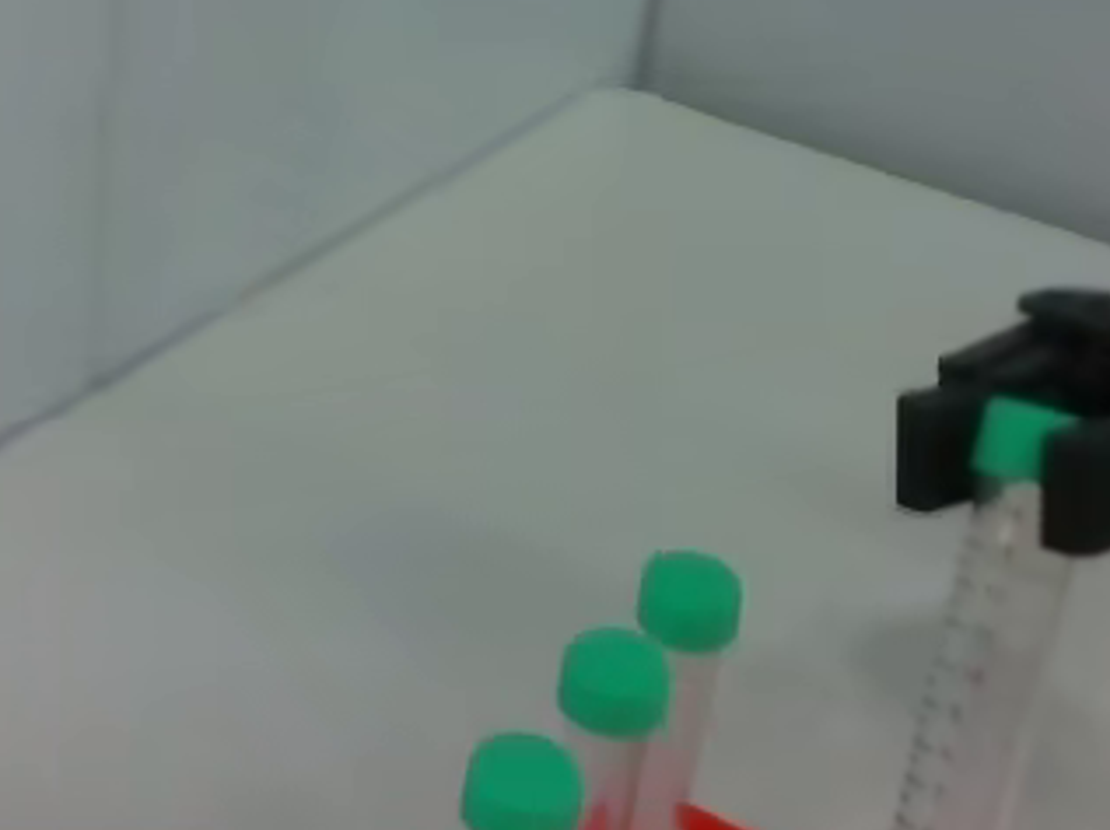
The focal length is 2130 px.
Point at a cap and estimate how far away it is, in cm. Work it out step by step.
Position in the image: (519, 793)
Edges: (463, 793), (583, 793)
Size in pixels = 583 − 463 = 120 px
Real size ≈ 2.1 cm
Depth = focal length × real size / size in pixels = 2130 × 2.1 / 120 = 37.3 cm
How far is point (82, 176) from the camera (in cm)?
63.8
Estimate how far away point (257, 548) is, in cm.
61.7
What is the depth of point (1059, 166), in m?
0.89
